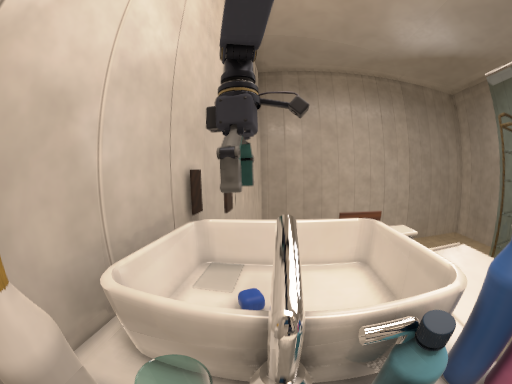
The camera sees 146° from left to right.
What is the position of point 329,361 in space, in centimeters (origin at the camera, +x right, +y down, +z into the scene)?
(7.5, 17.3, 14.3)

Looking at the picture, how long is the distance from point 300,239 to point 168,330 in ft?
1.22

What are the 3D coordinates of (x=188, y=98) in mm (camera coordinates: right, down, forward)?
(-224, -310, 590)

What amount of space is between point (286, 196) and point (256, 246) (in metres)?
2.32

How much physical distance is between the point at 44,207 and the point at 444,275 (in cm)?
53.6

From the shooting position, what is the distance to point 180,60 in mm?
503

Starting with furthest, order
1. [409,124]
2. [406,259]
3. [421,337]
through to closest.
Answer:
[409,124]
[406,259]
[421,337]

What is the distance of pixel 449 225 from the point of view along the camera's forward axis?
95.01 inches

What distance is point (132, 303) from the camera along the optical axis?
160 millimetres

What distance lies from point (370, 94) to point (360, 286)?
307.7 cm

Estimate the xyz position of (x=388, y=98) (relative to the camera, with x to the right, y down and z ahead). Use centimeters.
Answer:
(205.4, -145.0, 239.9)

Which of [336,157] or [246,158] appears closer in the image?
[246,158]

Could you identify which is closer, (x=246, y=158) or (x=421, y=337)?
(x=421, y=337)

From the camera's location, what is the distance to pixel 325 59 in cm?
215.0

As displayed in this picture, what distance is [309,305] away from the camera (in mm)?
309

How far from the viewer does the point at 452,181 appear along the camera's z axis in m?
2.34

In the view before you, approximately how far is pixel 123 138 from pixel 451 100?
15.085ft

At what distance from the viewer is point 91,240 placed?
0.788ft

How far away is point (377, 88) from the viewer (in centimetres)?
240.8

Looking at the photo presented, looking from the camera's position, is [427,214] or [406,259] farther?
[427,214]

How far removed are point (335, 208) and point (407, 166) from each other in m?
1.38

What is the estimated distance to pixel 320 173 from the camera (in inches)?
105.24

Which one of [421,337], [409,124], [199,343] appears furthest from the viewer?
[409,124]
